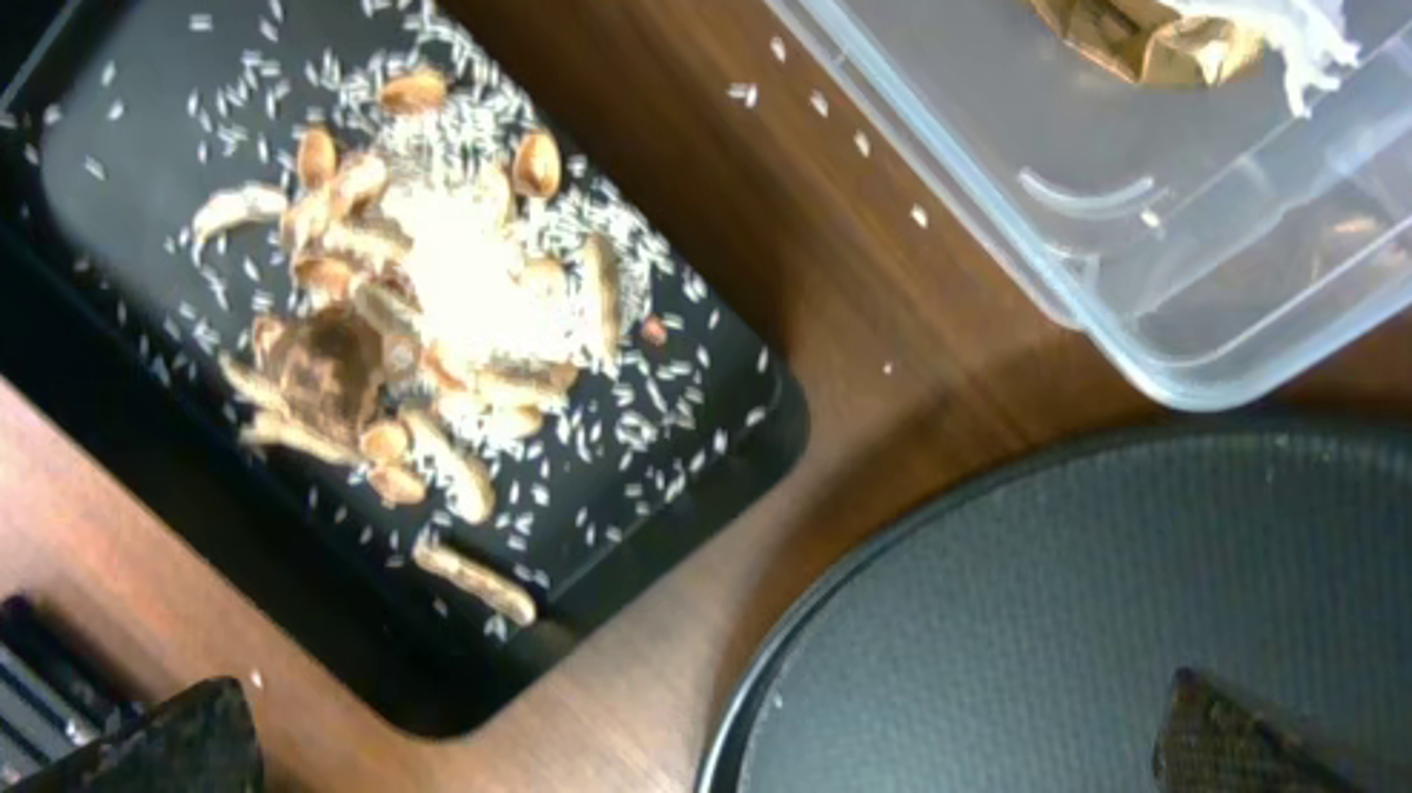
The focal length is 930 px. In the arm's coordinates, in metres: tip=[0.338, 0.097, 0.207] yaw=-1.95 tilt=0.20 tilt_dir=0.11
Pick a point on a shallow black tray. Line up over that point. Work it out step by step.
Shallow black tray: pixel (47, 290)
Where the gripper would land: (780, 317)
Error right in the image ≈ -0.257 m
Error up in the image ≈ 0.002 m
Image right, in the arm's axes = (cos(yaw), sin(yaw)) = (cos(-1.95), sin(-1.95)) = (-0.370, -0.929)
Image up, in the arm's axes = (-sin(yaw), cos(yaw)) = (0.929, -0.370)
Move = error right × image right + error up × image up = -0.257 × (-0.370, -0.929) + 0.002 × (0.929, -0.370) = (0.097, 0.238) m
Goal = tip + move = (0.338, 0.097) + (0.097, 0.238) = (0.435, 0.335) m
Distance to move = √(0.097² + 0.238²) = 0.257 m
Lined up before moving (within 0.02 m)? 0.257 ≥ 0.02, so no
